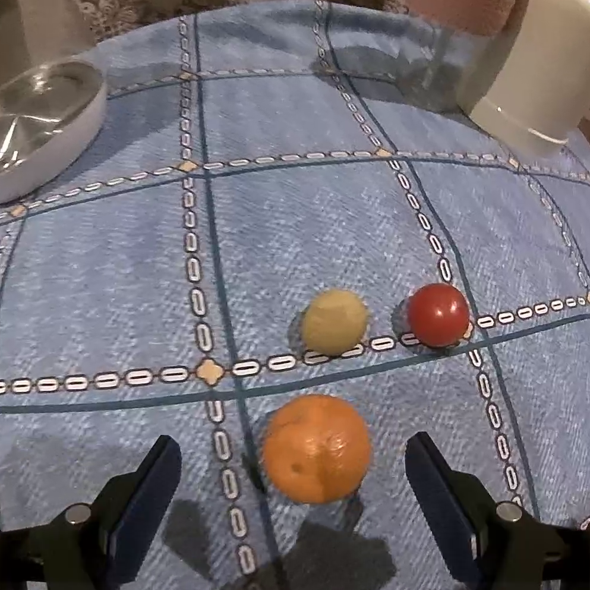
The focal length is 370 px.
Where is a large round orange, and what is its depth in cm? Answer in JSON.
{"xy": [318, 450], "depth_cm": 11.7}
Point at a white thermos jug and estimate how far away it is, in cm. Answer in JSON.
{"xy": [532, 85], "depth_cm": 19.8}
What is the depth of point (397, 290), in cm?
17.7
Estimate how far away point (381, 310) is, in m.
0.174
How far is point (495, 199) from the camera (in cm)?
21.3
